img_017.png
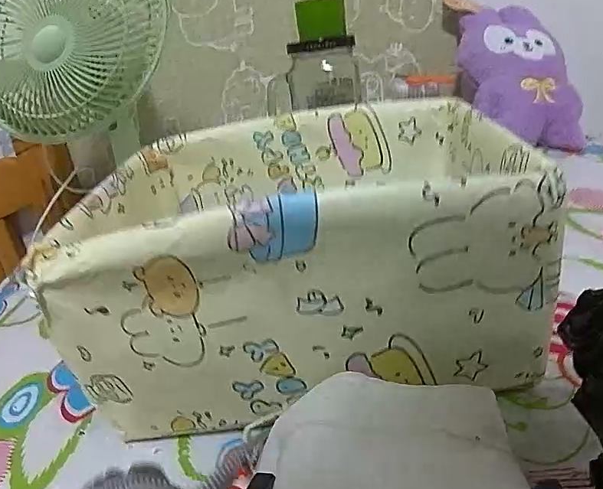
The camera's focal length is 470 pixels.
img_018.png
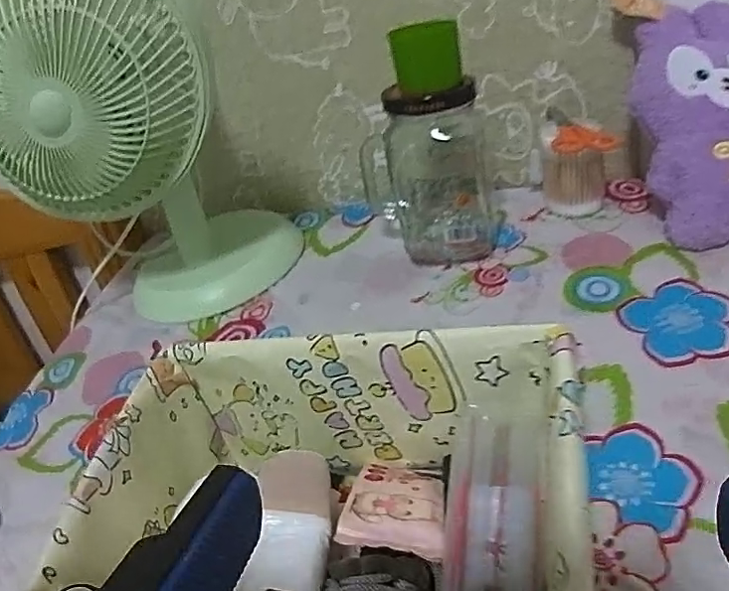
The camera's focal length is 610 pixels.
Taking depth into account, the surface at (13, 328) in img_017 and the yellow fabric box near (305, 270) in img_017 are 311 millimetres apart.
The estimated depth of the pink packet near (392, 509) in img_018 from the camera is 230 millimetres.
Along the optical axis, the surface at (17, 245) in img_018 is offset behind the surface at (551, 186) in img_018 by 199 millimetres.
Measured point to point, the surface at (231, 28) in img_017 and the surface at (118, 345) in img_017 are 529 millimetres apart.
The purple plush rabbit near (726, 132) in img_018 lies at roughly 392 millimetres from the camera.
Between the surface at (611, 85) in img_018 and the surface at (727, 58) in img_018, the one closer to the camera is the surface at (727, 58) in img_018.
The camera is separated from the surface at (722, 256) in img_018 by 409 millimetres.
